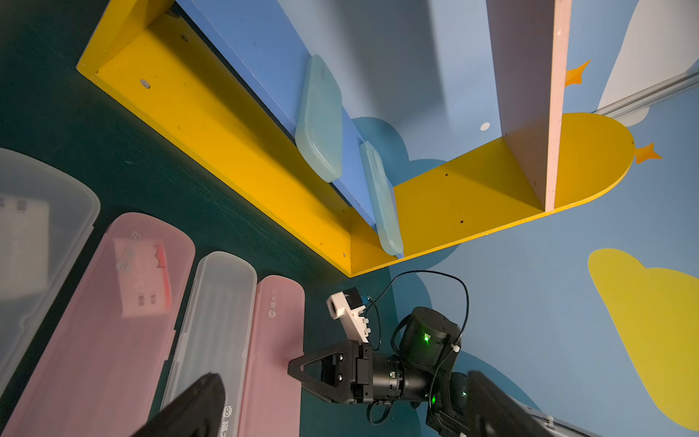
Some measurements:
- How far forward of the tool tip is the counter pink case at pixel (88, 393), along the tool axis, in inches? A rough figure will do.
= 2
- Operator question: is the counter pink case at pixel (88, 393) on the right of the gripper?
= nope
